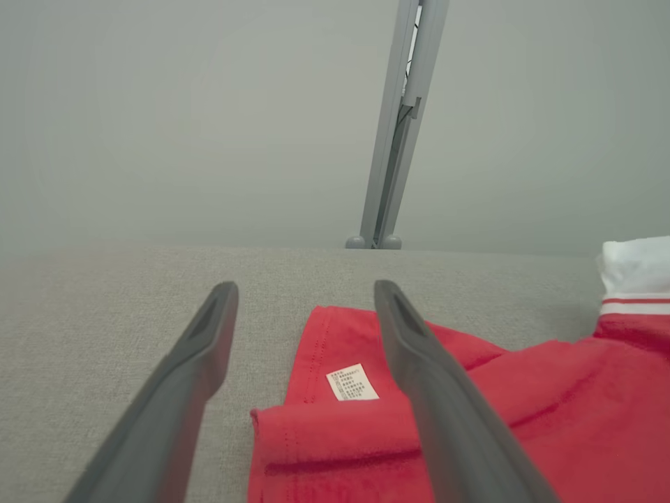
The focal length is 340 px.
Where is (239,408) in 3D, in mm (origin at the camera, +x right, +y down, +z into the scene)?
(-58, 95, 200)

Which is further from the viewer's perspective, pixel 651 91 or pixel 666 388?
pixel 651 91

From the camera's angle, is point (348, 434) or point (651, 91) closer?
point (348, 434)

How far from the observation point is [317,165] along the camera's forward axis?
2.036ft

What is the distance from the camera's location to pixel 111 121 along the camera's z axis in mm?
545

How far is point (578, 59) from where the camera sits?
0.577m

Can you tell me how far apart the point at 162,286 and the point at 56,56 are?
464 mm

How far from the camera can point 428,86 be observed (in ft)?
1.910

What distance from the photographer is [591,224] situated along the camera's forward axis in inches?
29.07

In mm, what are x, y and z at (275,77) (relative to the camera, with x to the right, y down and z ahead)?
(-94, -274, 542)

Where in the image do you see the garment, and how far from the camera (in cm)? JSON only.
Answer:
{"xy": [573, 419], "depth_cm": 20.2}

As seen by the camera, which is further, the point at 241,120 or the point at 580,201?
the point at 580,201

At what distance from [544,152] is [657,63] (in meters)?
0.217

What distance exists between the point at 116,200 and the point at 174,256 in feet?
1.179

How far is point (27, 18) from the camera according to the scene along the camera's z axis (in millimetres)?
461

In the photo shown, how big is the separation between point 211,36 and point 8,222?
1.750 ft

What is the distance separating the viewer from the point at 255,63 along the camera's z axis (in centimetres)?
52.9

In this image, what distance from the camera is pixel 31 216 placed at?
0.610m
